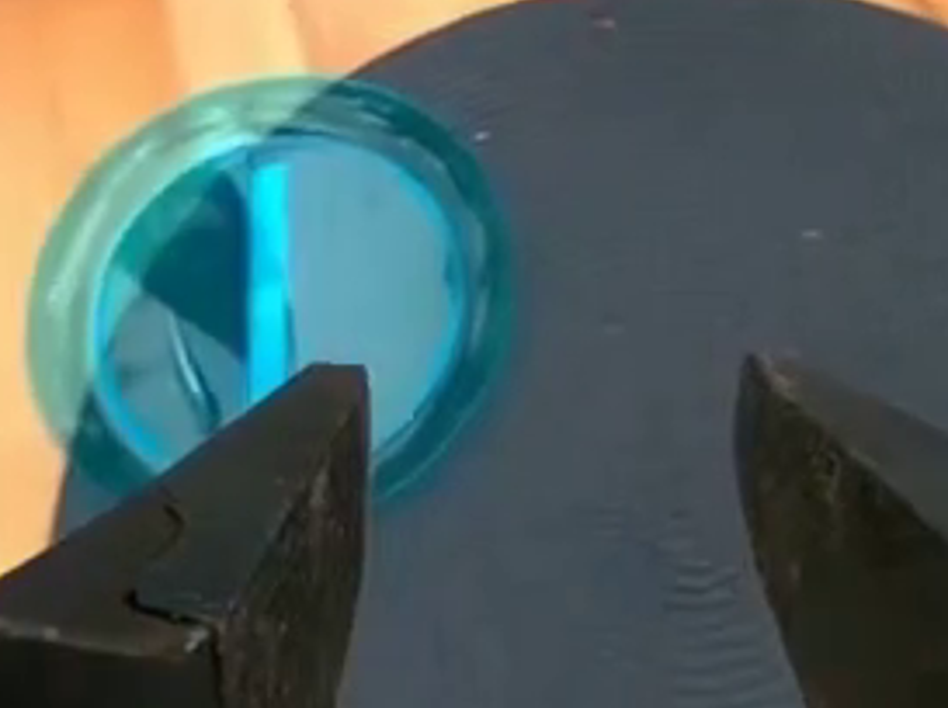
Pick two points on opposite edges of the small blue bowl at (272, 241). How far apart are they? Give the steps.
Real size ~ 15.9 cm
Edge pixels: (32, 288), (501, 288)
Apparent size = 501 - 32 = 469 px
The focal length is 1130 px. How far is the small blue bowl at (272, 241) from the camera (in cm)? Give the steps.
Depth = focal length * real size / apparent size = 1130 * 15.9 / 469 = 38.3 cm
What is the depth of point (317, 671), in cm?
8.1
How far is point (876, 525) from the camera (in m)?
0.08
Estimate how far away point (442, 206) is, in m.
0.38
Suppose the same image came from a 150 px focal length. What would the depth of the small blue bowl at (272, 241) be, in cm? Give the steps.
Depth = focal length * real size / apparent size = 150 * 15.9 / 469 = 5.1 cm
